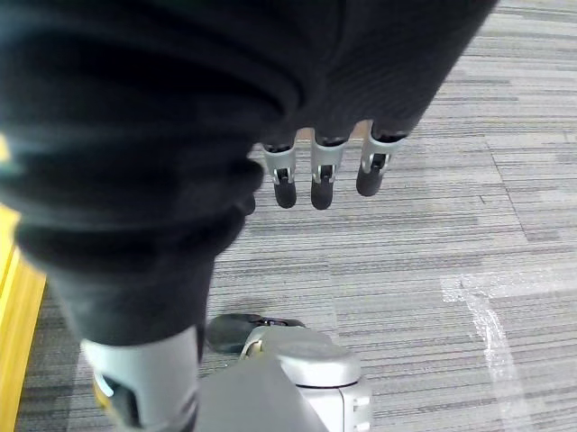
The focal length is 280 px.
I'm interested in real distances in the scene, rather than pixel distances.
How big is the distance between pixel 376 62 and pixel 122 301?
88mm

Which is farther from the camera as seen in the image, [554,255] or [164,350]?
[554,255]

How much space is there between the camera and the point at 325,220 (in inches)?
23.93

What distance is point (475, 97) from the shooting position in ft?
2.45

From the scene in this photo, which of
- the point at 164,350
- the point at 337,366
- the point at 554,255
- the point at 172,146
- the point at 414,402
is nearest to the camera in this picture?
the point at 172,146

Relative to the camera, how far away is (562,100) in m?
0.76

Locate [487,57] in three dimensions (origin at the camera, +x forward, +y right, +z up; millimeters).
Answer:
(804, 607, 495)

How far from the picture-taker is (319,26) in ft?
0.20

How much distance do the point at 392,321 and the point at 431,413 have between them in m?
0.16

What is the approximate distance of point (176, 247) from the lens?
2.37 inches

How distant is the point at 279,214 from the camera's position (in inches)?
23.95

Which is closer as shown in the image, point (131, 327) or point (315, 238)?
point (131, 327)

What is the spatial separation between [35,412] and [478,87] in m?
1.21

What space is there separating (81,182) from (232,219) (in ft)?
0.11

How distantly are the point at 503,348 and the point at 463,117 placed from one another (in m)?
0.54

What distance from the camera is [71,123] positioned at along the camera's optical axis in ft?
0.14

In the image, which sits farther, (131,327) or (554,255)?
(554,255)

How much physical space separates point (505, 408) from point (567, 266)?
0.33 m

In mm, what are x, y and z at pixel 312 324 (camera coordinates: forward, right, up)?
(534, 72, -177)

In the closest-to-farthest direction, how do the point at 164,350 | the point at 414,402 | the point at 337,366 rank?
the point at 164,350 → the point at 337,366 → the point at 414,402

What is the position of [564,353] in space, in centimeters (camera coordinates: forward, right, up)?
(54.0, 56.3, -23.8)

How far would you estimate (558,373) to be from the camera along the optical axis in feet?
1.74

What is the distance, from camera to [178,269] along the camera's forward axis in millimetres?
63
